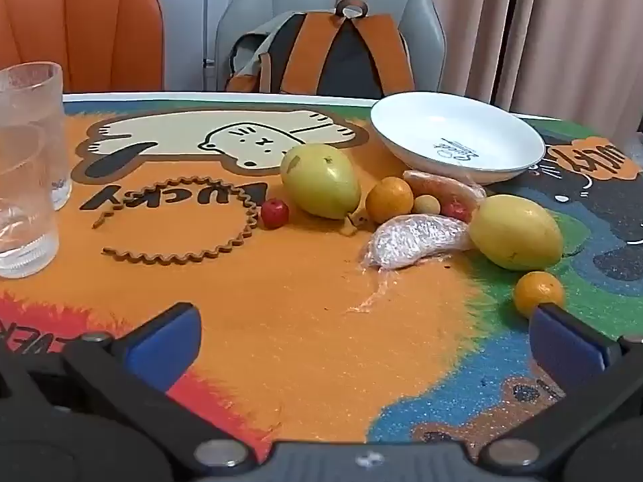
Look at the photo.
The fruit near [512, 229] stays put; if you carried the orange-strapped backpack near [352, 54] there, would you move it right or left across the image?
right
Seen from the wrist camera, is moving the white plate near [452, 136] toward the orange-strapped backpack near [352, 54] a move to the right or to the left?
left
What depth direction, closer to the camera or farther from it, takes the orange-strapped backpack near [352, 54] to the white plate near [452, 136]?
closer
